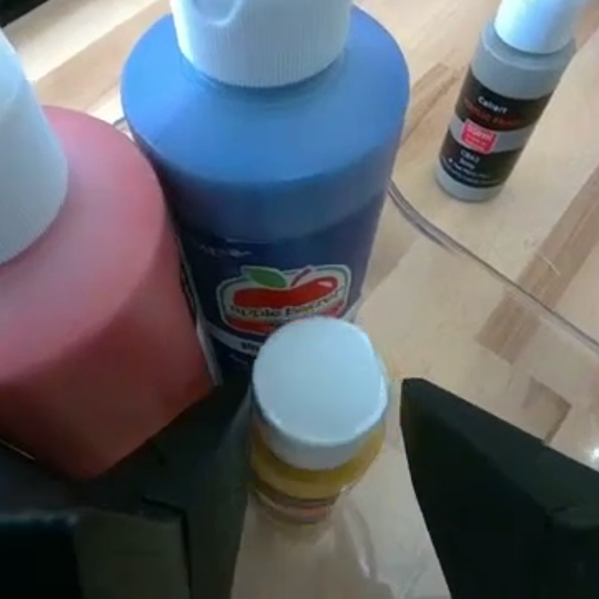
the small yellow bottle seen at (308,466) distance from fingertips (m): 0.014
